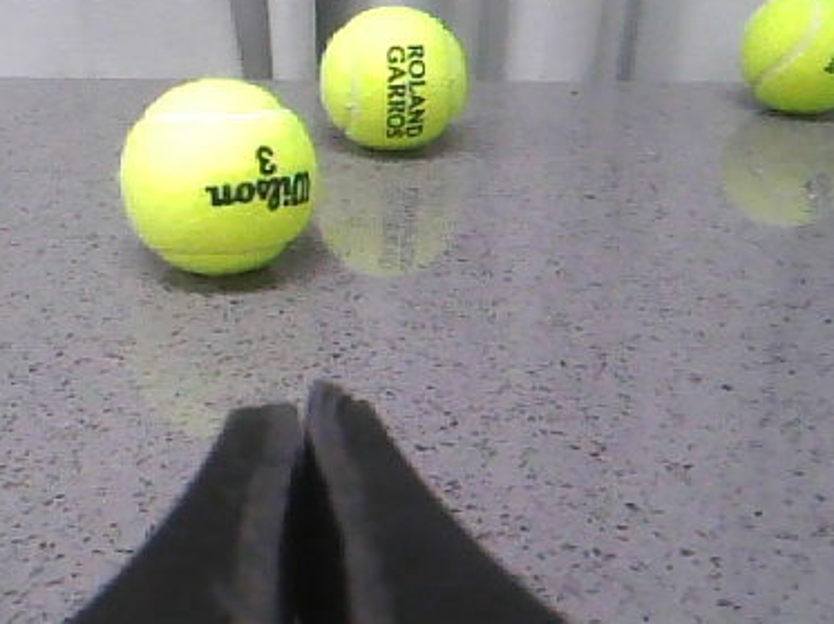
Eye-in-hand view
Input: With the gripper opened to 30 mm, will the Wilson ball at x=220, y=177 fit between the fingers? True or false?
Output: False
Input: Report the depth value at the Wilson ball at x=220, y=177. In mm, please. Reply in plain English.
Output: About 344 mm.
